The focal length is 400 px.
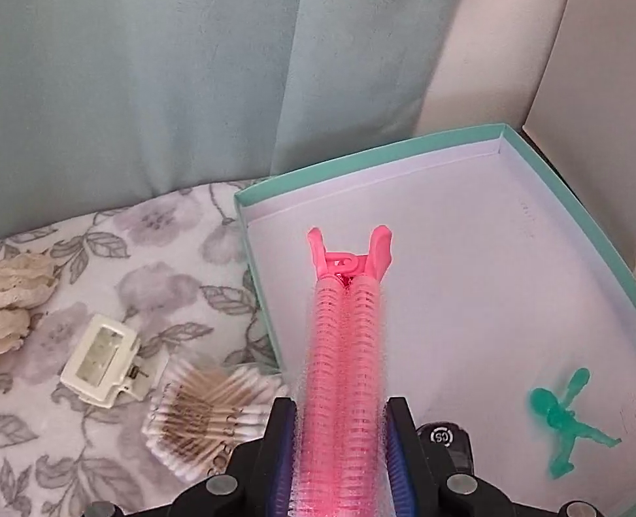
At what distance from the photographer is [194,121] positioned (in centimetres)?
28.8

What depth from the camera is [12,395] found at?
212 mm

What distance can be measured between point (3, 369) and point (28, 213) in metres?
0.148

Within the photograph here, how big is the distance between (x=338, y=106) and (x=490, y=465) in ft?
0.895

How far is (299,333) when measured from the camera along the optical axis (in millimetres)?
242

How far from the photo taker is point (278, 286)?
26.5cm

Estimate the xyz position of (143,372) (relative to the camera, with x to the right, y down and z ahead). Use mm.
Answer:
(-109, 67, 224)

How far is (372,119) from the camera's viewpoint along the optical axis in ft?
1.068

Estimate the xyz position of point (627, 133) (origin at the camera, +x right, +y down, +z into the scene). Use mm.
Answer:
(226, -102, 224)

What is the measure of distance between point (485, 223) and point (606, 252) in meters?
0.093

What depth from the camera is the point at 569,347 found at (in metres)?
0.214

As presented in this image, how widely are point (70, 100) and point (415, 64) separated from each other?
0.870ft

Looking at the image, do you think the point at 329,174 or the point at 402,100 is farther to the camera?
the point at 402,100

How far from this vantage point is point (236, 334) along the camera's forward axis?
0.825 ft

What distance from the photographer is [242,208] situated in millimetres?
288

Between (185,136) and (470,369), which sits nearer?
(470,369)

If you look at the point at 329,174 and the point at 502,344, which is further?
the point at 329,174

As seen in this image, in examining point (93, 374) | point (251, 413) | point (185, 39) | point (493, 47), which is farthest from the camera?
point (493, 47)

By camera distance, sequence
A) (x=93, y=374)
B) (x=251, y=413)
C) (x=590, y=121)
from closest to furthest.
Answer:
(x=251, y=413), (x=93, y=374), (x=590, y=121)

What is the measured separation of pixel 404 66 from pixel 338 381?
266mm

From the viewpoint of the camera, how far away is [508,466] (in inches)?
7.03

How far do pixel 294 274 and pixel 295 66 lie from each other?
0.150m

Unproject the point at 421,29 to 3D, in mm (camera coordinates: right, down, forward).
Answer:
(76, -178, 265)
